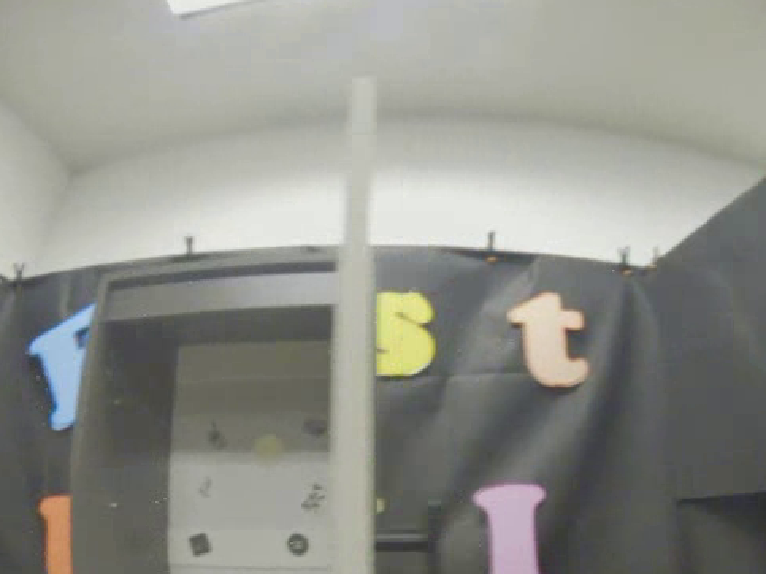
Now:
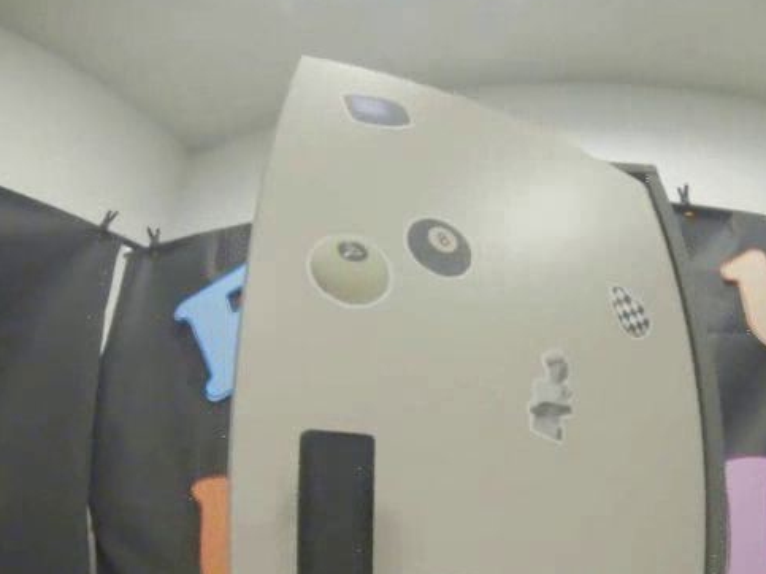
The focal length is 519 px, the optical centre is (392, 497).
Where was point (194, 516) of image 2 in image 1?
[41, 529]
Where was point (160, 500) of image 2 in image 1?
[15, 514]
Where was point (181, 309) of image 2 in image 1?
[34, 345]
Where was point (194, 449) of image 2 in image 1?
[41, 471]
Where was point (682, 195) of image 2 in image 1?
[489, 240]
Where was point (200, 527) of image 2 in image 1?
[46, 539]
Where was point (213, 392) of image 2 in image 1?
[57, 422]
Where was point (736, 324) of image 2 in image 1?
[514, 364]
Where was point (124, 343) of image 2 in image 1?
out of view
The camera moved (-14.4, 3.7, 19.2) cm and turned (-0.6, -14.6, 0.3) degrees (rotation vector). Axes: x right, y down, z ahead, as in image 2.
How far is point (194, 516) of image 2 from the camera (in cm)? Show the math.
Same point in image 1: (41, 529)
Lens distortion: too large to triangulate
Depth by eye ≈ 98.8 cm
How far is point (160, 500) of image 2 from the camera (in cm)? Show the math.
Same point in image 1: (15, 514)
Lens distortion: too large to triangulate
Depth by eye ≈ 100.2 cm
